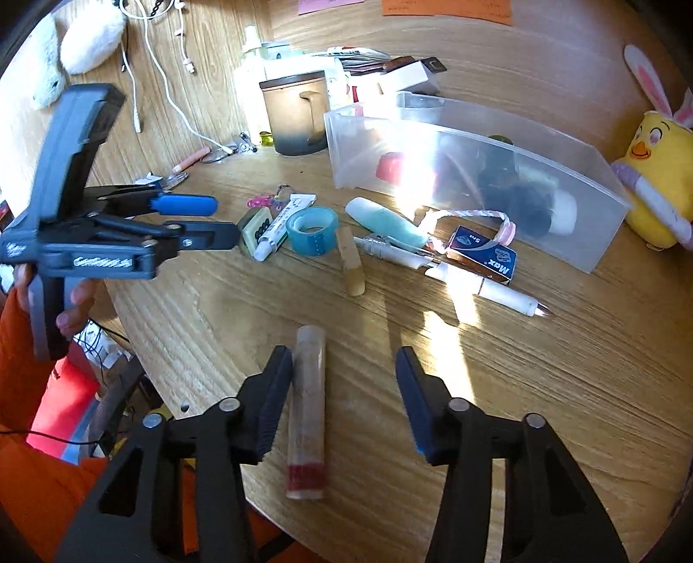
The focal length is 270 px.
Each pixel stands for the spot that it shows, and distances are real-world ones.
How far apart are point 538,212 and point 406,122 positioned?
0.12 m

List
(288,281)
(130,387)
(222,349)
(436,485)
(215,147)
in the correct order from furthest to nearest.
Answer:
(215,147)
(130,387)
(288,281)
(222,349)
(436,485)

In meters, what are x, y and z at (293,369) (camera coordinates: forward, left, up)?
(0.118, 0.025, -0.041)

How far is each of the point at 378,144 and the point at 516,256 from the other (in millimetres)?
140

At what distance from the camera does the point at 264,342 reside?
0.472 feet

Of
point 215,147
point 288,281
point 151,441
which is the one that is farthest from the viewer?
point 215,147

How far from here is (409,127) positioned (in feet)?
0.56

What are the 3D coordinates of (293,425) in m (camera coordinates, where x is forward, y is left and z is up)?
(0.102, 0.023, -0.062)

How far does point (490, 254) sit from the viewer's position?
6.33 inches

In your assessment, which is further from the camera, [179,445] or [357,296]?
[357,296]

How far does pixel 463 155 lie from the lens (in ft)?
0.54

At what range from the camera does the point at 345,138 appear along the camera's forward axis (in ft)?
0.69

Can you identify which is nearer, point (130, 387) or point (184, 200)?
point (184, 200)

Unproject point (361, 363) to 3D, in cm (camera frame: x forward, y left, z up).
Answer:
(13.1, -0.8, -4.1)

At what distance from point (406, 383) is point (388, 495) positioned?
5.2 centimetres

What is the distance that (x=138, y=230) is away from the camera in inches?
4.48

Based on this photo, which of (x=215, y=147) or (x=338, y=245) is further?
(x=215, y=147)

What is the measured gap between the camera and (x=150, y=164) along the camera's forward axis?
33.4 centimetres

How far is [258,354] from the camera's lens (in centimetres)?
13.9

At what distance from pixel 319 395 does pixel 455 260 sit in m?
0.12

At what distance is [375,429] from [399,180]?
190 millimetres

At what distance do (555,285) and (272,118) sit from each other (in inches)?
14.32

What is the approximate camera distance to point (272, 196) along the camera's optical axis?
0.26 m
